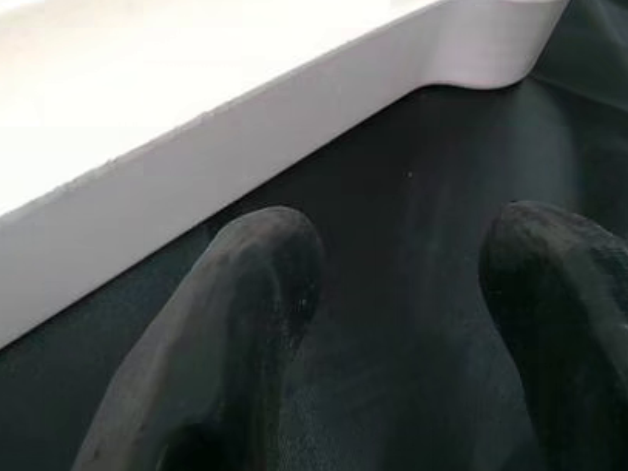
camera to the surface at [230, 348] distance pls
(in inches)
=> In this image, the depth of the surface at [230, 348] is roughly 2.6in.
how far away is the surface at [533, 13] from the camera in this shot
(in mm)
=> The depth of the surface at [533, 13] is 177mm.
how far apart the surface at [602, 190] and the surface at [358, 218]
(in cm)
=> As the crow flies, the surface at [602, 190] to the surface at [358, 218] is 7.5cm.
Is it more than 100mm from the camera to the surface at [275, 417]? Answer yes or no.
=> No
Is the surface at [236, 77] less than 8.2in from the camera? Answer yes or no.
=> Yes
